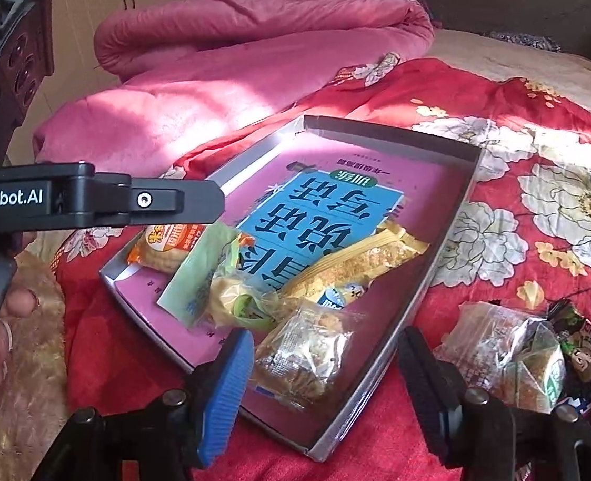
point (289, 91) observed depth ... 49.3 cm
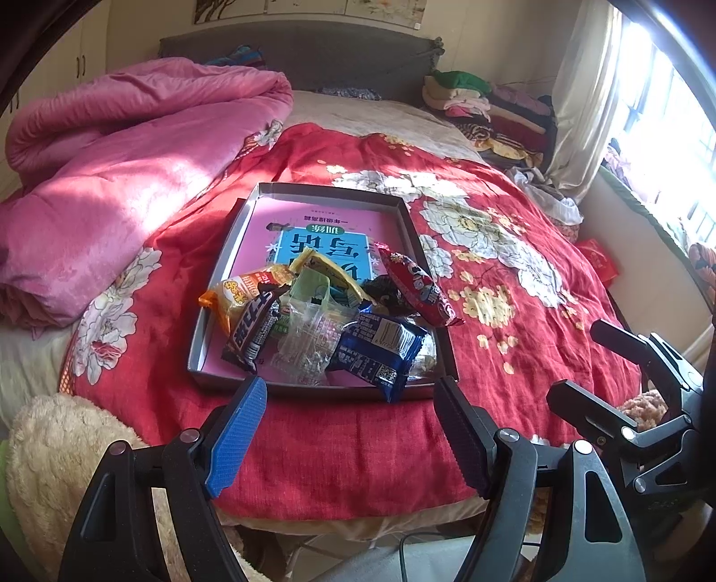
point (555, 313) observed depth ... 33.2 cm
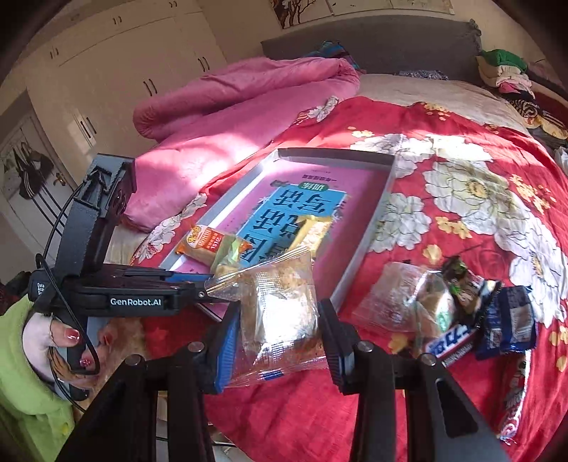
point (99, 266) observed depth ... 11.4 cm
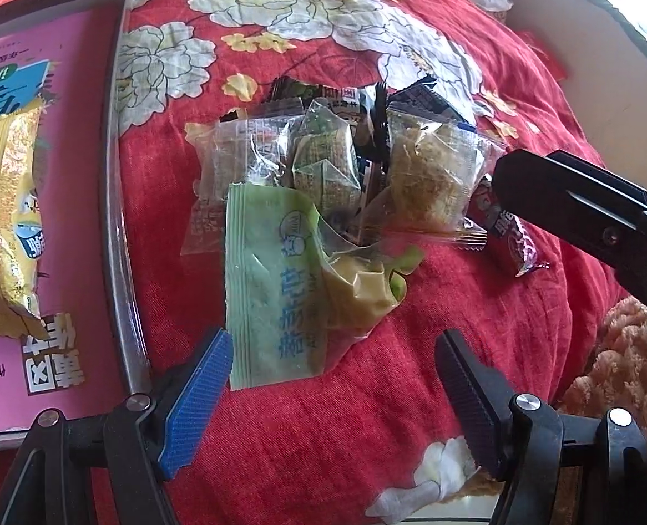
point (259, 275) observed depth ... 12.3 cm
